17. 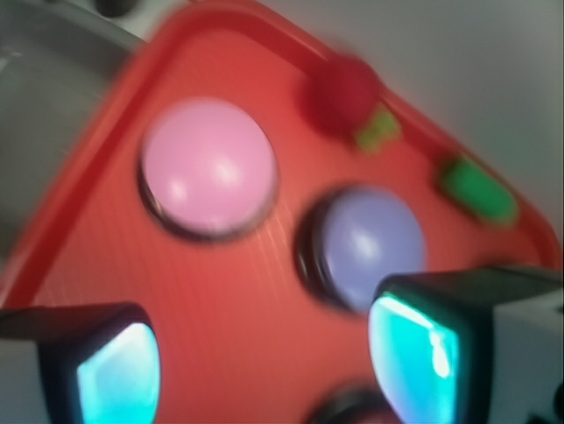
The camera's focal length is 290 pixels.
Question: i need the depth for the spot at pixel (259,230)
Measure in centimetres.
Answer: 19.6 cm

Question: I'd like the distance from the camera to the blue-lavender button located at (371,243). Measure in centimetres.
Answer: 17.5 cm

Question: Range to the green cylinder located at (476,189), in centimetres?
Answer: 21.3 cm

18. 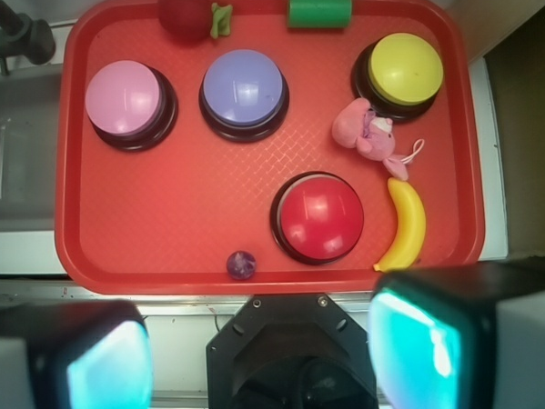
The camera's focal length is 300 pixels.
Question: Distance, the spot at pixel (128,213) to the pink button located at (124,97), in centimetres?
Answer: 10.8 cm

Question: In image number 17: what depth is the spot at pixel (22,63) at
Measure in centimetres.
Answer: 22.3 cm

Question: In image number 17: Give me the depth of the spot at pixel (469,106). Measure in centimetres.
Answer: 19.7 cm

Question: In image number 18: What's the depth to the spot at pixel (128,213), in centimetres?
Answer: 28.8 cm

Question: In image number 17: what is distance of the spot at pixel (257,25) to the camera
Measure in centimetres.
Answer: 19.7 cm

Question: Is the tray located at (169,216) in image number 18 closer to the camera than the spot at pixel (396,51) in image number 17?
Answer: No

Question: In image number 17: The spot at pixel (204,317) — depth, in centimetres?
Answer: 18.4 cm

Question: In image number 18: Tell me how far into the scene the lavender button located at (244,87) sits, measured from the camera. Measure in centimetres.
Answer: 26.6 cm

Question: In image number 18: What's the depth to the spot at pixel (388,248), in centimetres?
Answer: 29.5 cm

